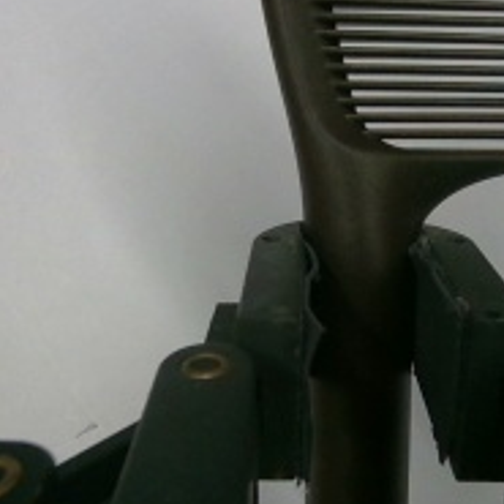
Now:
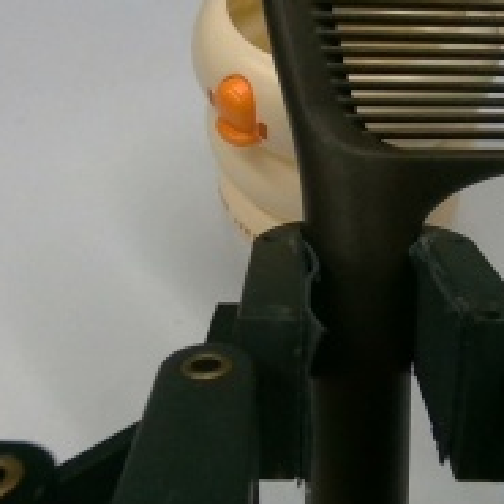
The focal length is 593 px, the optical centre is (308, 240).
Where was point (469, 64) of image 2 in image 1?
moved
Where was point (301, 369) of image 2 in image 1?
on the gripper
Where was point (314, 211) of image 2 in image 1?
on the gripper
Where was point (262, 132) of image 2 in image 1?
out of view
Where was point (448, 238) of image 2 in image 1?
on the gripper
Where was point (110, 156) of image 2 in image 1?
out of view
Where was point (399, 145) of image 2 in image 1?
moved
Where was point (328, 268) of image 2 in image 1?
on the gripper
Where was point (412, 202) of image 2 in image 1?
on the gripper
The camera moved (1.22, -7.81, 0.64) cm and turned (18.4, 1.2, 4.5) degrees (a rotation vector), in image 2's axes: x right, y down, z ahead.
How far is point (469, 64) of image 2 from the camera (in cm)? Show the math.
Match in image 1: it moved, so can't triangulate
Depth: about 9.9 cm
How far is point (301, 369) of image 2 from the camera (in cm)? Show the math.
Match in image 1: it moves with the camera, so can't triangulate
Depth: about 7.6 cm
